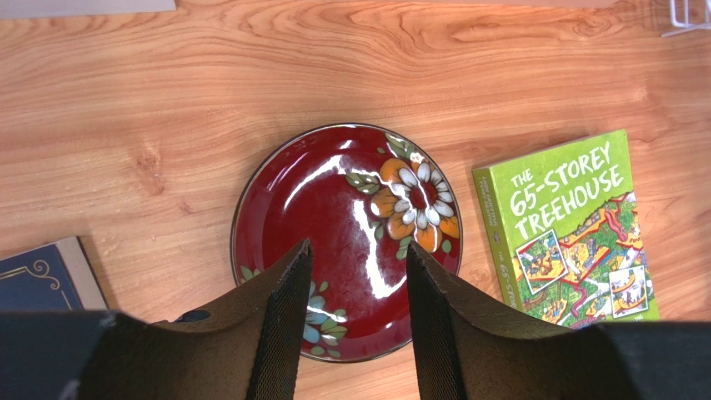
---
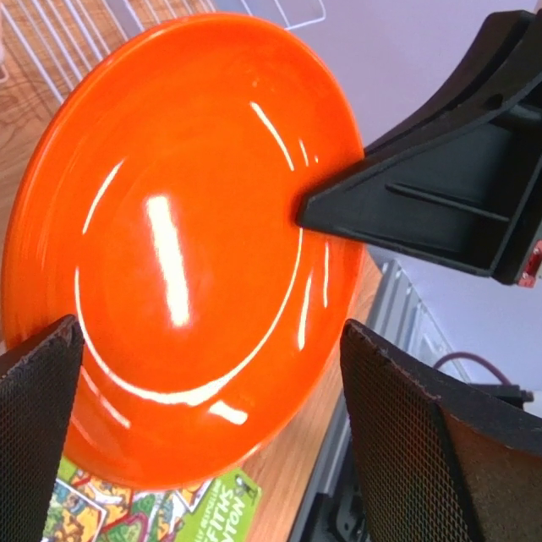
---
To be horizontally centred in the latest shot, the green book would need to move right.
